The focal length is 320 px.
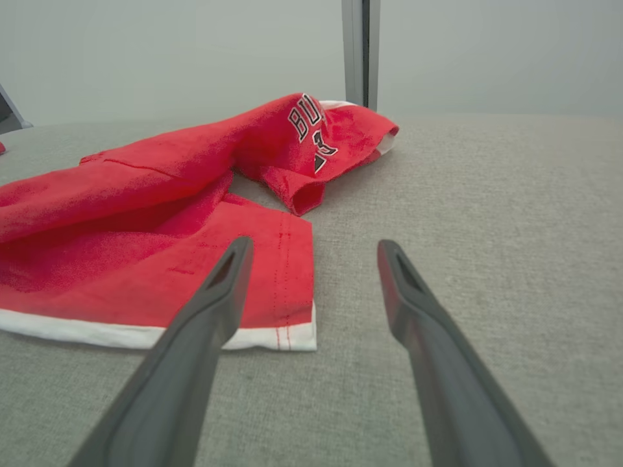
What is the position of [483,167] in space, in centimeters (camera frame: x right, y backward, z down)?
(13.4, -24.4, -5.2)

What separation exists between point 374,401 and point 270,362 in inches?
1.93

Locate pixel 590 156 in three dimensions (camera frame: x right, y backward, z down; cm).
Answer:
(22.6, -24.6, -6.3)

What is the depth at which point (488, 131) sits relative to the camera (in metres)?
0.300

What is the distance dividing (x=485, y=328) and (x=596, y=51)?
2.025 ft

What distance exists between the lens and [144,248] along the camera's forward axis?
0.186 metres

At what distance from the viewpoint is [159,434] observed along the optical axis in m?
0.055

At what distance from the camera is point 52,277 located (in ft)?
0.593

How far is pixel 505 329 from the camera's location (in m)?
0.145

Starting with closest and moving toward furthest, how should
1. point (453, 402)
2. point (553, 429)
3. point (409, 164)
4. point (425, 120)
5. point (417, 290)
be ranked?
point (453, 402) → point (417, 290) → point (553, 429) → point (409, 164) → point (425, 120)

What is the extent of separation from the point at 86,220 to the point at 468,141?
30.1 cm

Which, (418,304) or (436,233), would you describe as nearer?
(418,304)

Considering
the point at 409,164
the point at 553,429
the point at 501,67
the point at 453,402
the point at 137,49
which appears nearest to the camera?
the point at 453,402

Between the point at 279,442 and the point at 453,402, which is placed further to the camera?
the point at 279,442

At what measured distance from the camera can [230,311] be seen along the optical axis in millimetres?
85

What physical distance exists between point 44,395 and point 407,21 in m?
0.658

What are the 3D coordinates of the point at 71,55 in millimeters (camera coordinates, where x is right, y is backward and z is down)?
(-571, -738, -423)

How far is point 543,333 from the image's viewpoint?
0.142 metres

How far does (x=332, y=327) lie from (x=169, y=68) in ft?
2.467

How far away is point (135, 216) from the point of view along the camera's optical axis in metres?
0.201

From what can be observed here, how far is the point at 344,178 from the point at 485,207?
0.101 meters

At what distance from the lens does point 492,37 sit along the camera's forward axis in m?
0.516

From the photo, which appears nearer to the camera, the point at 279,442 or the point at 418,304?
the point at 418,304
